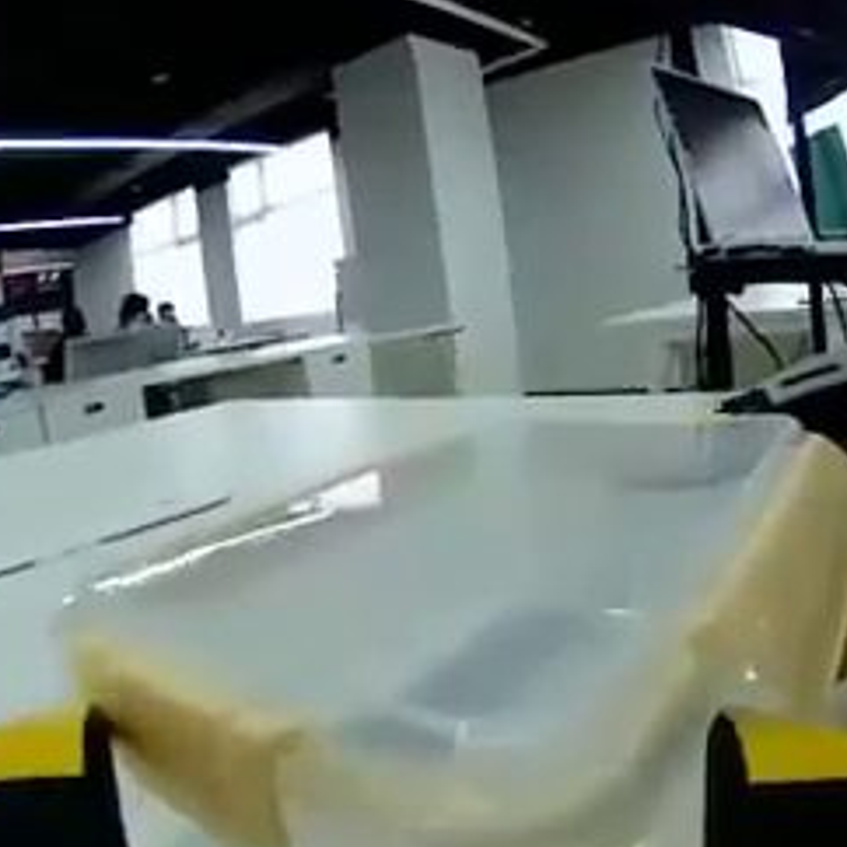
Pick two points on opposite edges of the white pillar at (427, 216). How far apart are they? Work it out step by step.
Physical span: about 97.8 cm
Endpoints: (352, 222), (502, 212)
Apparent span = sqrt((502 - 352)^2 + (222 - 212)^2) = 150 px
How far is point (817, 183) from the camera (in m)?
1.47
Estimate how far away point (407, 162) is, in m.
4.43
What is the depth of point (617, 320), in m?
2.33
